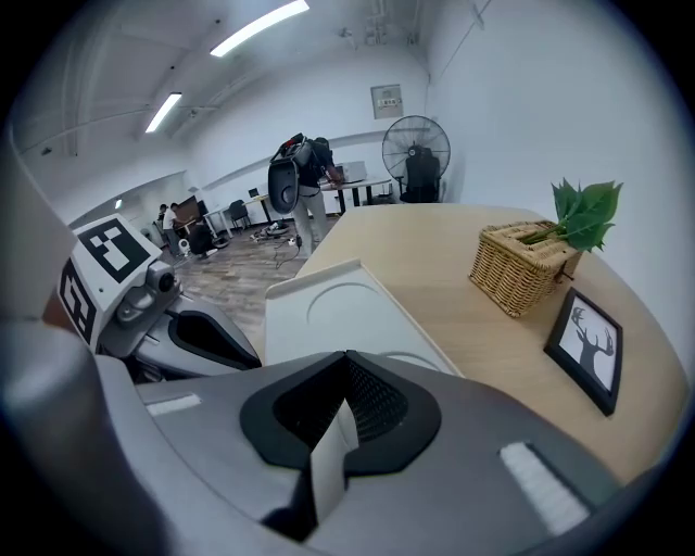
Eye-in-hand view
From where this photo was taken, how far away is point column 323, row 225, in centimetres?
167.6 centimetres from the camera.

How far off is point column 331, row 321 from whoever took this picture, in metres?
Somewhere near 0.159 metres.

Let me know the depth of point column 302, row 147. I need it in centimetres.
It's 112.3 centimetres away.

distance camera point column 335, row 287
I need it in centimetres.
It's 20.0 centimetres away.

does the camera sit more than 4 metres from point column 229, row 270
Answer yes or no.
No.

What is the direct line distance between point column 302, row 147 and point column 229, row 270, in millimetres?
About 2025 millimetres apart.

